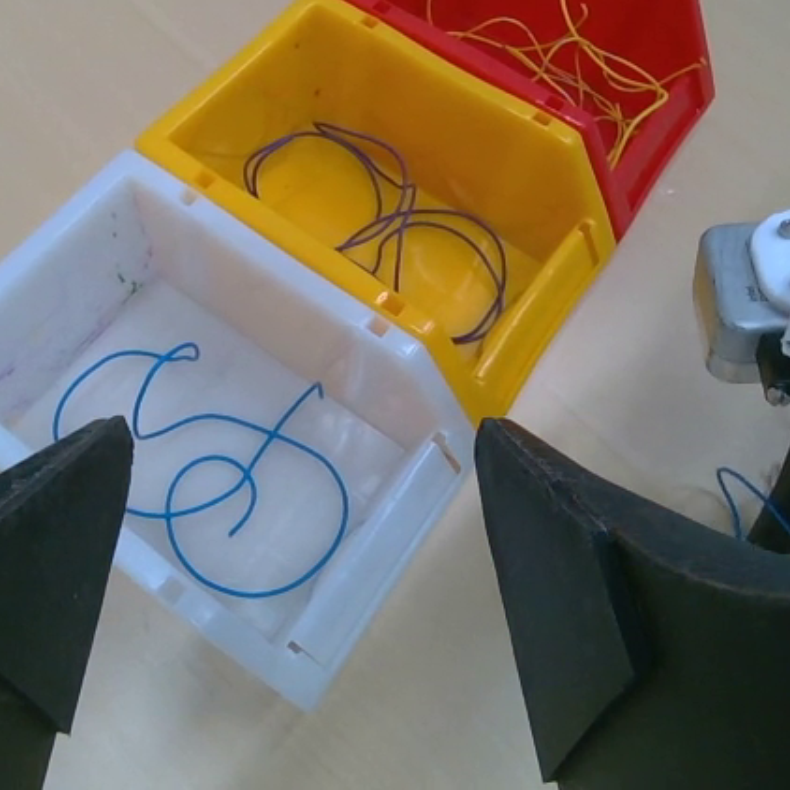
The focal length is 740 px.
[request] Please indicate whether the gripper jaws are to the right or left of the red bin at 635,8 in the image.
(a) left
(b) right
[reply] a
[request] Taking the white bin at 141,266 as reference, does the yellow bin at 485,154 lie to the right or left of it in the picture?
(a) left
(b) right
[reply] b
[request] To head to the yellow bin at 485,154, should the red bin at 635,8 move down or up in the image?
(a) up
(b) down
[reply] b
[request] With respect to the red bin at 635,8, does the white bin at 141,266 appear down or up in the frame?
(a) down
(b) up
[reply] a
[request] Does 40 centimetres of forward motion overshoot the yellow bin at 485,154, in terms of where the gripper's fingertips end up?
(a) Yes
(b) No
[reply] a
